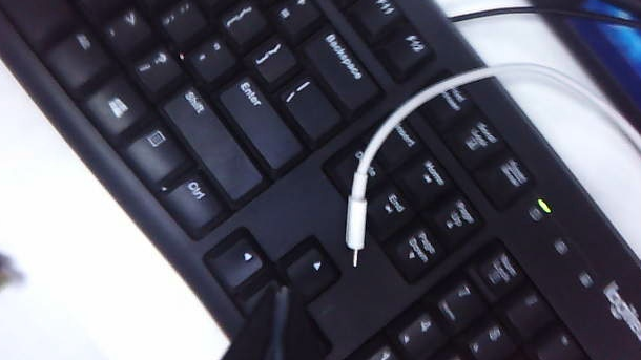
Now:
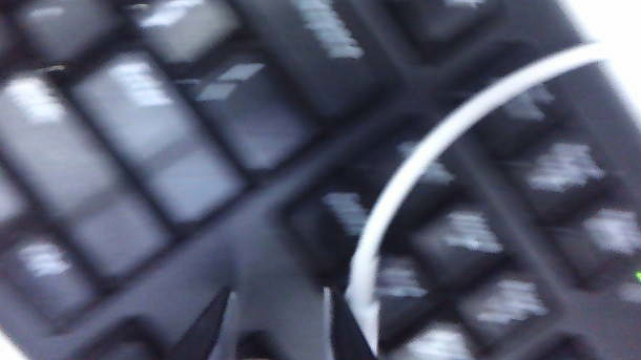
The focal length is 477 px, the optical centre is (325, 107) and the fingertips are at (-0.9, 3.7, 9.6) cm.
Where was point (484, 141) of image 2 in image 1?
[430, 122]
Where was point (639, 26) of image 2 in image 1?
[518, 62]
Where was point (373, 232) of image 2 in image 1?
[365, 159]
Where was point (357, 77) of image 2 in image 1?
[361, 89]
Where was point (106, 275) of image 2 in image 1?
[228, 202]
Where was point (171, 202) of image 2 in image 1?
[266, 158]
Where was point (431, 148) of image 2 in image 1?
[398, 116]
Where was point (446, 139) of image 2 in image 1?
[406, 111]
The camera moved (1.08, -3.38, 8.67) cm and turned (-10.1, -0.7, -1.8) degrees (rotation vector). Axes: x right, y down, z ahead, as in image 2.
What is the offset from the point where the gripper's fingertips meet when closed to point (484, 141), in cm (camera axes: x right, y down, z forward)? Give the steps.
Same point in image 1: (430, 122)
Lens distortion: small
Corrected for the turn = (430, 122) rotated by (10.1, 0.7, 1.8) degrees = (438, 41)
Shift in y = 41 - 141 = -100 px
Pixels from centre = 41 - 107 = -66 px
Depth = (focal length * move down - pixels from centre * move ahead) / shift = (477 * (-3.38) - (-66) * 8.67) / (-100) = (-1612.26 - (-572.22)) / (-100) = -1040.04 / (-100) = 10.4 cm
Right of the camera = (x - centre x) * depth / focal length = (484 - 325) * 10.4 / 477 = 3.5 cm
Down from the camera = (y - centre y) * depth / focal length = (141 - 107) * 10.4 / 477 = 0.7 cm
Offset = (right, down, depth) - fingertips = (3.5, 0.7, 10.4) - (-0.9, 3.7, 9.6) = (4.4, -3.0, 0.8) cm
Would the fingertips close on that exact spot? no
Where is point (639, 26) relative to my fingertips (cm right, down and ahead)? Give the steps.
Same point in image 1: (518, 62)
Lens distortion: small
Corrected for the turn = (518, 62) rotated by (10.1, 0.7, 1.8) degrees = (534, -19)
Shift in x = 534 - 639 = -105 px
Pixels from centre = 534 - 325 = 209 px
Depth = (focal length * move right - pixels from centre * move ahead) / shift = (477 * 1.08 - 209 * 8.67) / (-105) = (515.16 - 1812.03) / (-105) = -1296.87 / (-105) = 12.4 cm
Right of the camera = (x - centre x) * depth / focal length = (639 - 325) * 12.4 / 477 = 8.2 cm
Down from the camera = (y - centre y) * depth / focal length = (26 - 107) * 12.4 / 477 = -2.1 cm
Offset = (right, down, depth) - fingertips = (8.2, -2.1, 12.4) - (-0.9, 3.7, 9.6) = (9.1, -5.8, 2.8) cm
Would the fingertips close on that exact spot? no
